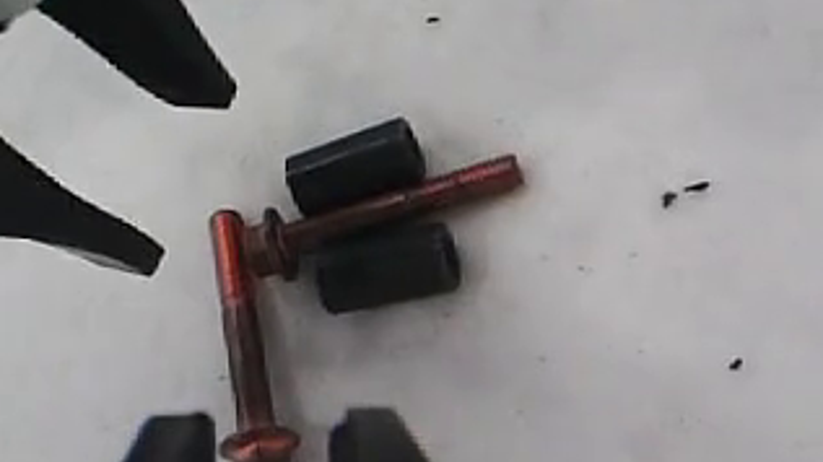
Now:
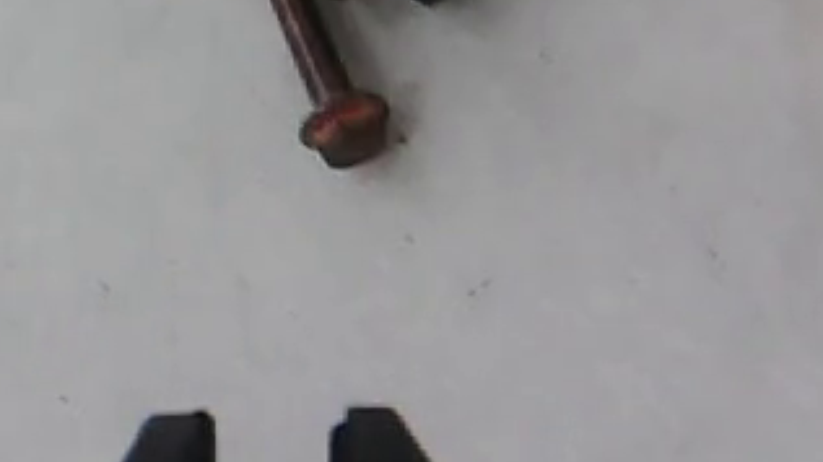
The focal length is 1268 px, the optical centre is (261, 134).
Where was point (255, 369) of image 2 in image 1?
out of view
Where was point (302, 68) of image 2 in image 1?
[235, 393]
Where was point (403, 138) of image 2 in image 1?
out of view
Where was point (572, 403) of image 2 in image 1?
out of view
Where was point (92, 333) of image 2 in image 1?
out of view
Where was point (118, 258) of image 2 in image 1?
out of view
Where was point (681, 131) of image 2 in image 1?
out of view
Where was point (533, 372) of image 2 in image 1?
out of view
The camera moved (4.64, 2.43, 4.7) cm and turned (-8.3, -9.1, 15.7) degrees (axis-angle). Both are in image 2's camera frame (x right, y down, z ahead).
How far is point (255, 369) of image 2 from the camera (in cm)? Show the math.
Match in image 1: out of view, so can't triangulate
Estimated depth ≈ 28.5 cm
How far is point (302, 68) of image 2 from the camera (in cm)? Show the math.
Match in image 1: (235, 393)
Lens distortion: small
Corrected for the turn = (235, 393) rotated by (8.3, 9.1, -15.7) degrees = (480, 180)
Disparity in x = 480 - 302 = 178 px
Pixels from centre = 480 - 261 = 219 px
Depth = (focal length × move right - pixels from centre × move ahead) / disparity = (1268 × 4.64 - 219 × 4.7) / 178 = (5883.52 - 1029.3) / 178 = 4854.22 / 178 = 27.3 cm
